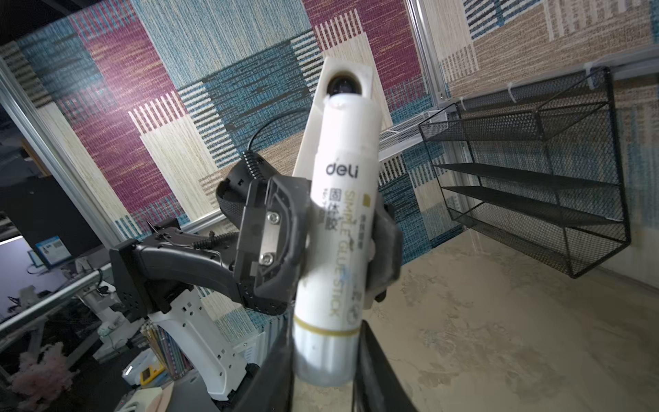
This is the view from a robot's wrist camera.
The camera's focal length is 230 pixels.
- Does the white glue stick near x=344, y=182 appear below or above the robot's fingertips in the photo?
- The white glue stick near x=344, y=182 appears above the robot's fingertips in the photo.
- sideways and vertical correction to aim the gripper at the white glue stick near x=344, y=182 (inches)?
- For the TCP to aim directly at the white glue stick, the required in-plane correction is 0.3 inches to the right and 2.3 inches up.
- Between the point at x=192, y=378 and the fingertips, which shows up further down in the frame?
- The point at x=192, y=378 is further down in the frame.
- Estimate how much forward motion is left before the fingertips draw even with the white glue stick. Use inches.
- Only counting the approach direction, the white glue stick is forward of the fingertip plane by 0.4 inches.
